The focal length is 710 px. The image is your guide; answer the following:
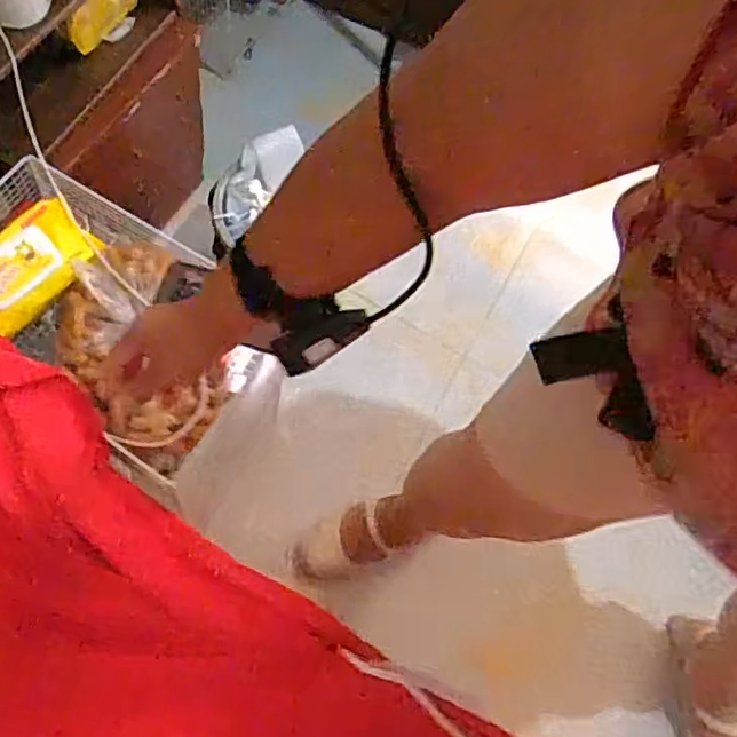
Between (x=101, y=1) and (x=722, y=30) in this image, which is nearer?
(x=722, y=30)

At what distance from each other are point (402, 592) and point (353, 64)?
4.155 ft

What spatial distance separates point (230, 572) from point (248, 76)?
125.0cm

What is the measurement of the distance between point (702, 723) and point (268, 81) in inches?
55.19

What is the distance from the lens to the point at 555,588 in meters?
1.261

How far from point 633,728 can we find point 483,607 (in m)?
0.226

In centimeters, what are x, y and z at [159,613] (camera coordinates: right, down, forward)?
(-20.6, 23.1, 70.0)

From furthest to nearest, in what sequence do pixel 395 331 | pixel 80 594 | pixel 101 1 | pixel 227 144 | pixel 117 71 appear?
pixel 227 144 → pixel 395 331 → pixel 117 71 → pixel 101 1 → pixel 80 594

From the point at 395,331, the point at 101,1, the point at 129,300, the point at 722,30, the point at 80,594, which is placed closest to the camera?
the point at 722,30

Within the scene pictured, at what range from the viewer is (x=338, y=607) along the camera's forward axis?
1.213 meters

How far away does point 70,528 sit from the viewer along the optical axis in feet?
2.230

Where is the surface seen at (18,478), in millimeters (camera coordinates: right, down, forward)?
(-345, 110, 666)

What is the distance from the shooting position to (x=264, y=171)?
3.744 feet

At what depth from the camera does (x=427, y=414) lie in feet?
4.536

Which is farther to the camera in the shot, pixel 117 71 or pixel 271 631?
pixel 117 71

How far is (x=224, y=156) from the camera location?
174.9 centimetres

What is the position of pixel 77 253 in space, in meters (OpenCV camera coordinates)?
(-0.338, -0.131, 0.763)

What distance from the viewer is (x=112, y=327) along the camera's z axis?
73.2cm

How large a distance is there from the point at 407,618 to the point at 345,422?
327mm

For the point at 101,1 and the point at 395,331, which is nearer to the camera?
the point at 101,1

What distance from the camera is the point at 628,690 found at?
1222 mm

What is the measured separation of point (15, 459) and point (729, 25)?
0.667 metres

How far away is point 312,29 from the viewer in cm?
178.2
